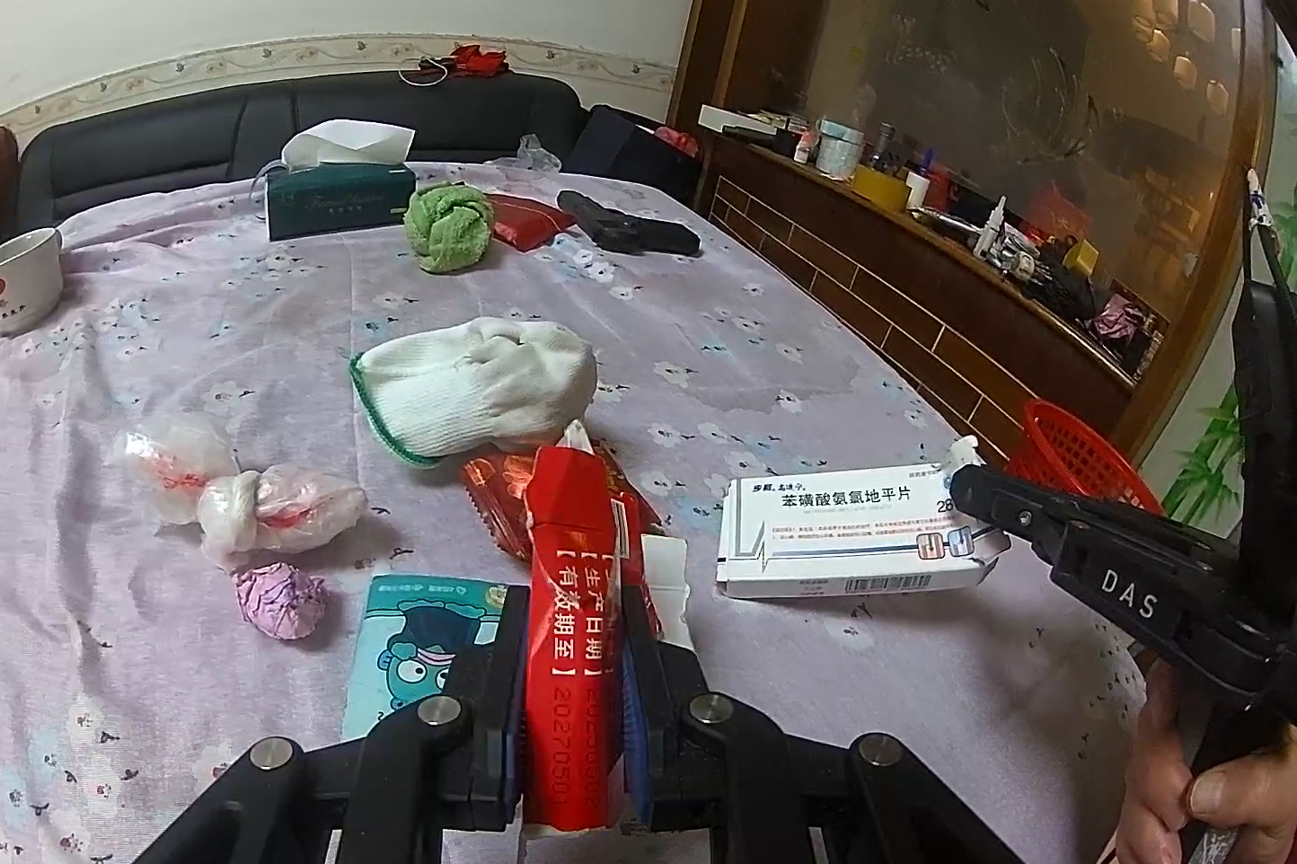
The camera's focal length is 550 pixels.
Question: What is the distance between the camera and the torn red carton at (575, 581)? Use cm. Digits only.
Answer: 9.9

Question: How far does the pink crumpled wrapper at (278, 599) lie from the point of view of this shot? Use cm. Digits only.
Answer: 15.5

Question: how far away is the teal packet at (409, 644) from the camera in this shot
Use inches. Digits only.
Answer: 6.1

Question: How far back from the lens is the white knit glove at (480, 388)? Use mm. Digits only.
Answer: 218

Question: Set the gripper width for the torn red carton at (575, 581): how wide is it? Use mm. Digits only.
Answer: 17

